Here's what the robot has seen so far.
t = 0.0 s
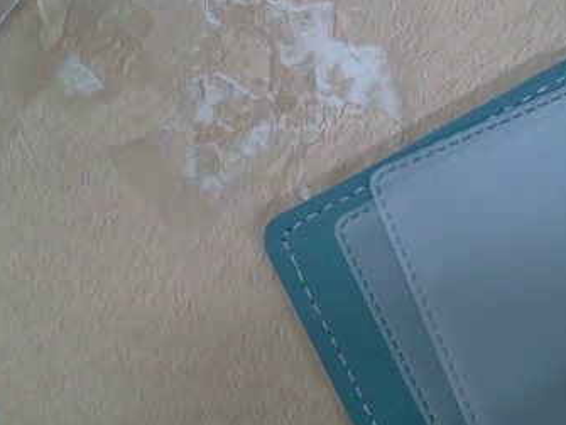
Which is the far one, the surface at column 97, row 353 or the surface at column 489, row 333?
surface at column 97, row 353
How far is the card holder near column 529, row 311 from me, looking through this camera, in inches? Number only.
4.1
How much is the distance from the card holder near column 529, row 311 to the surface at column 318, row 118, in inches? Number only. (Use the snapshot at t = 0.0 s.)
1.9
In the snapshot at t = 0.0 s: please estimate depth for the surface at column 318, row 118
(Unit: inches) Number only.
4.6
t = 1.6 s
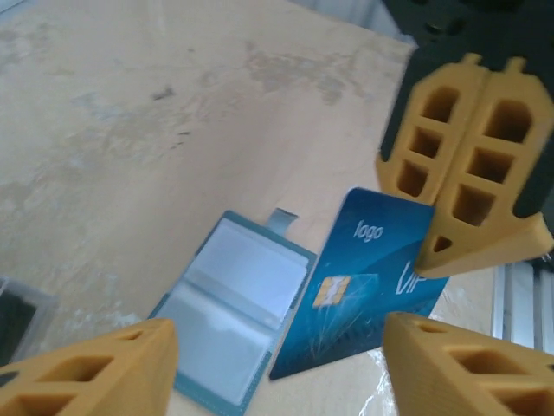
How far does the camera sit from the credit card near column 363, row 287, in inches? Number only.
3.7
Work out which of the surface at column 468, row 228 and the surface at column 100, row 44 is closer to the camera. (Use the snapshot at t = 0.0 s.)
surface at column 468, row 228
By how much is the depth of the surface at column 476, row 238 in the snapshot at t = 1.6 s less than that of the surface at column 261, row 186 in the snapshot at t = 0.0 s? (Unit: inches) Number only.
1.0
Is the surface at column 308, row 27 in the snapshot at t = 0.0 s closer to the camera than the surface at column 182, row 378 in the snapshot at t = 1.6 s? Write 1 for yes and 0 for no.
1
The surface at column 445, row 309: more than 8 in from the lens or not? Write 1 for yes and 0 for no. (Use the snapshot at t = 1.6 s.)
1
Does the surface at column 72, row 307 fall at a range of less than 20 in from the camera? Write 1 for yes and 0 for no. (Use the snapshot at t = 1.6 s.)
1
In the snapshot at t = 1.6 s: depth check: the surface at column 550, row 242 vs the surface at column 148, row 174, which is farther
surface at column 148, row 174
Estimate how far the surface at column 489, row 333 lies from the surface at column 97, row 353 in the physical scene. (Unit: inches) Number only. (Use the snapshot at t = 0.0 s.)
2.8
